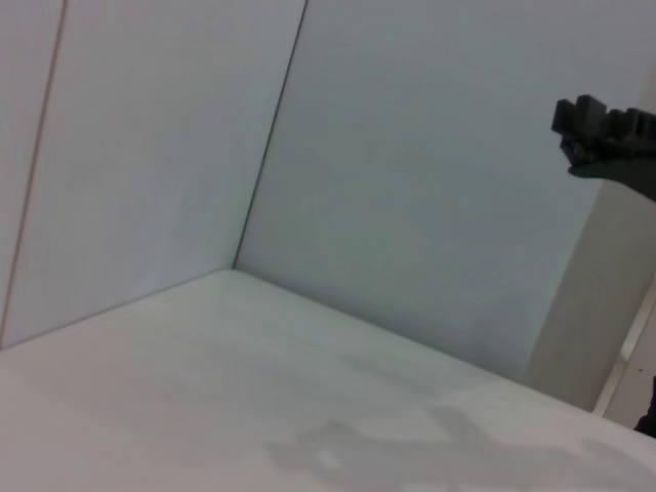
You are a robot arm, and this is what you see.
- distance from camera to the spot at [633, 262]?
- The spot at [633, 262] sits about 158.1 centimeters away.
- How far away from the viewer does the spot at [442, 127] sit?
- 73.4 centimeters.
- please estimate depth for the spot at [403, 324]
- 77.6 centimeters from the camera.
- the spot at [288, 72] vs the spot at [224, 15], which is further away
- the spot at [288, 72]
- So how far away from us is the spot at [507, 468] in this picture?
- It's roughly 53.1 centimeters from the lens.
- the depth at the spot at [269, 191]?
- It's roughly 79.1 centimeters from the lens.
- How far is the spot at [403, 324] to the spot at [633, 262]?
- 105.6 centimeters
